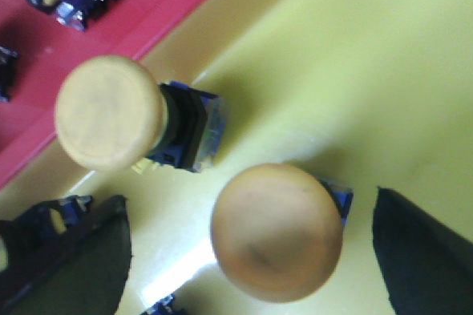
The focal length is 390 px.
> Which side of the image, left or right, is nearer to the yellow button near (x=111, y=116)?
left
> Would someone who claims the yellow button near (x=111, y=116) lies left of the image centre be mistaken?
no
